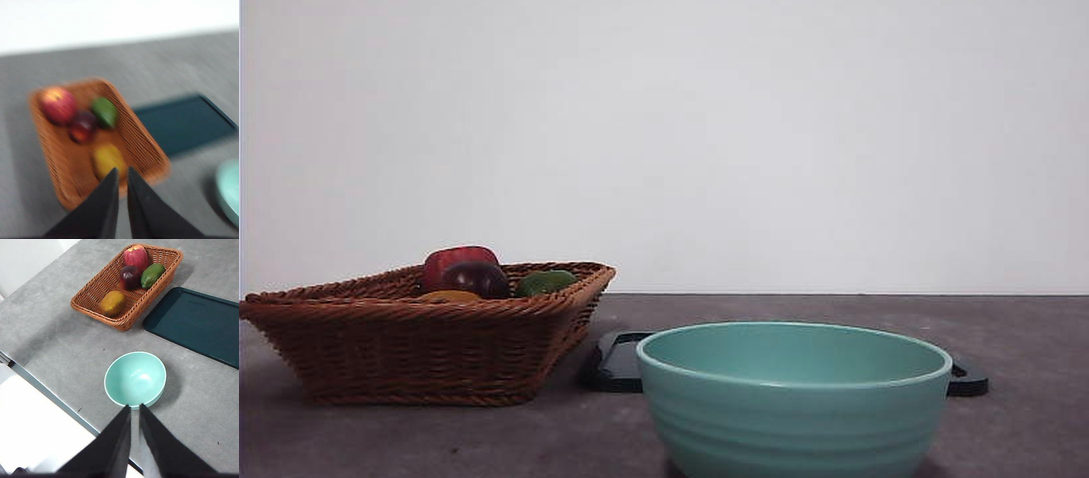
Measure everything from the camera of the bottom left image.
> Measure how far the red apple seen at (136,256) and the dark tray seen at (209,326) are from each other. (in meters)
0.284 meters
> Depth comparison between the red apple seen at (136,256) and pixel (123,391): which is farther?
the red apple seen at (136,256)
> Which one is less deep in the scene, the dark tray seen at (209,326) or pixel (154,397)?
pixel (154,397)
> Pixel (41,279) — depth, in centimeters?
82.0 centimeters
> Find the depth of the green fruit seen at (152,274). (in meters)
0.572 meters
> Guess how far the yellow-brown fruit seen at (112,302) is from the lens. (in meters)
0.559 meters
